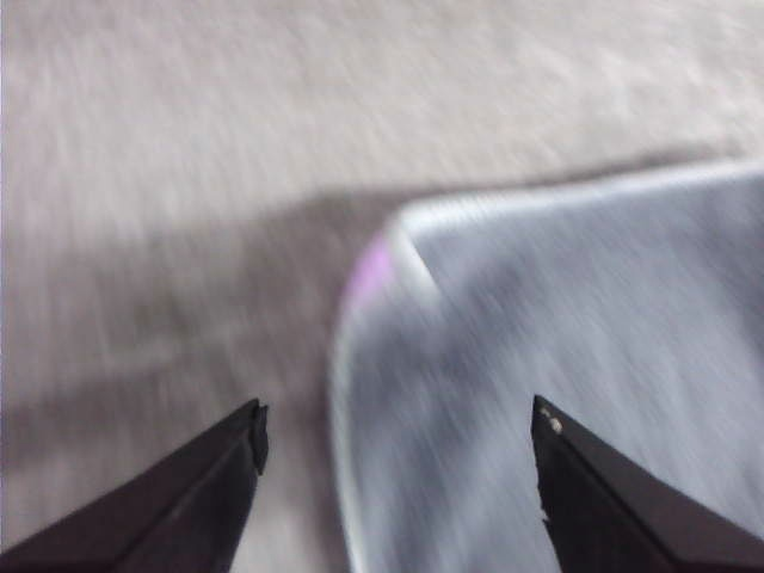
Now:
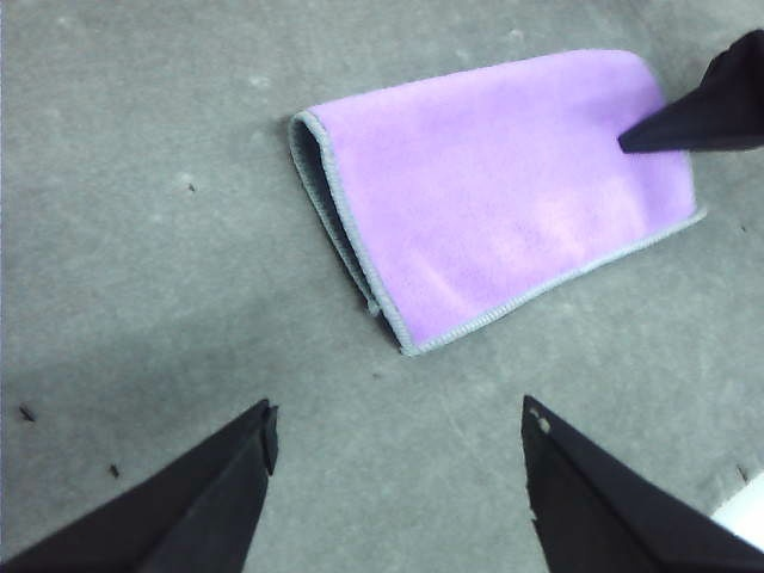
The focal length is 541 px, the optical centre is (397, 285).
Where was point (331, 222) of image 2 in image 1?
out of view
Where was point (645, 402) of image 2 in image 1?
out of view
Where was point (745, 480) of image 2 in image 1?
out of view
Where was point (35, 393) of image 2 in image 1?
out of view
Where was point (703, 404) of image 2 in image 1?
out of view
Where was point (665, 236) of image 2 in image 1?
out of view
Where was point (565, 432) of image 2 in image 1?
on the gripper
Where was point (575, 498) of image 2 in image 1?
on the gripper
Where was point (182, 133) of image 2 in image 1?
out of view
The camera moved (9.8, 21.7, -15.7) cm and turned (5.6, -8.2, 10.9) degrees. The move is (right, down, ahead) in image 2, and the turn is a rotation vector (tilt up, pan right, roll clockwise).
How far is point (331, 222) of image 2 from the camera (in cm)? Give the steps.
In image 1: out of view, so can't triangulate
Depth: about 27.1 cm
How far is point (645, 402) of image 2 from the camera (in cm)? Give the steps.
In image 1: out of view, so can't triangulate
Depth: about 30.7 cm
